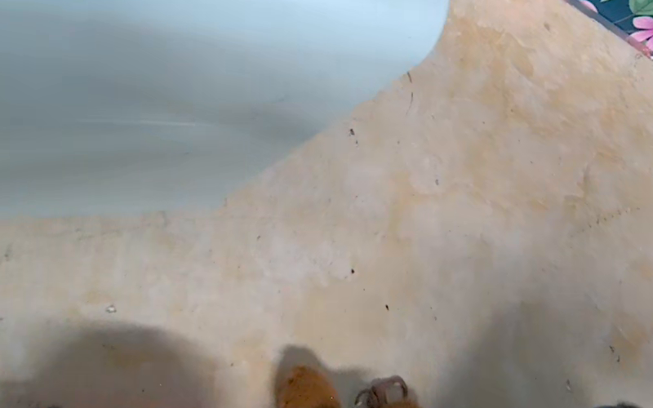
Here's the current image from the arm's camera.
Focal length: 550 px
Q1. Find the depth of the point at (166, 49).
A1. about 9.9 cm

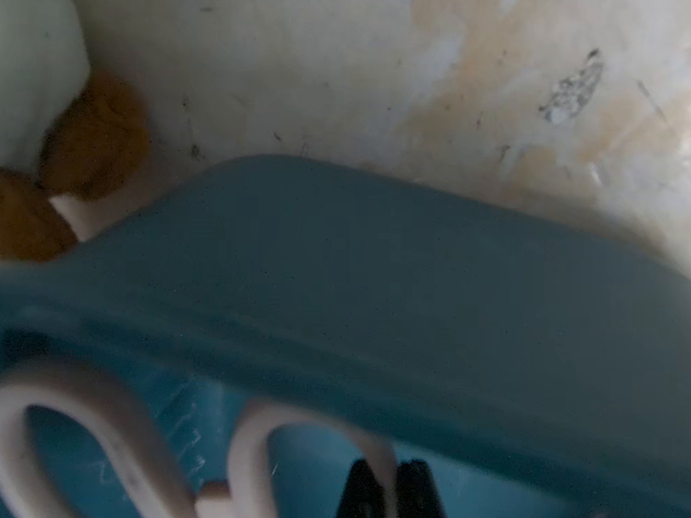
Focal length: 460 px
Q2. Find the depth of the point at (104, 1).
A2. about 10.4 cm

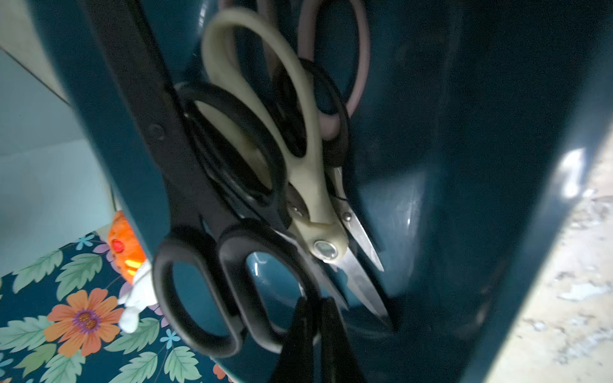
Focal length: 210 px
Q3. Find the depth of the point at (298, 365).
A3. about 6.1 cm

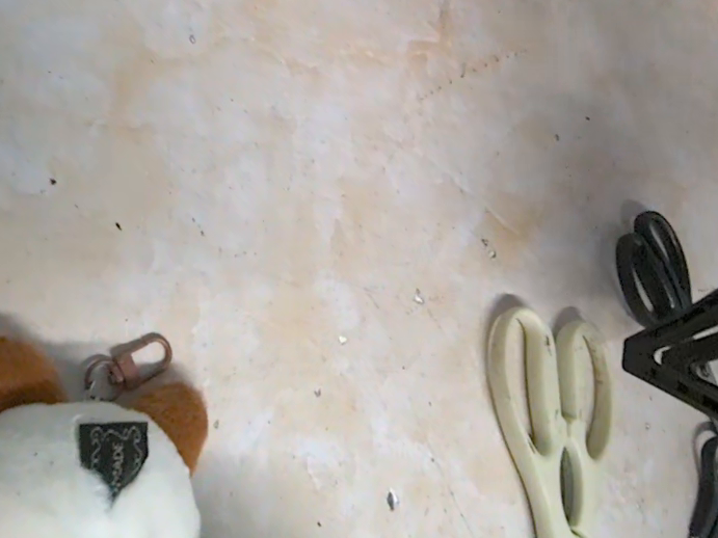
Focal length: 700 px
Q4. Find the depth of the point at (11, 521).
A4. about 16.5 cm

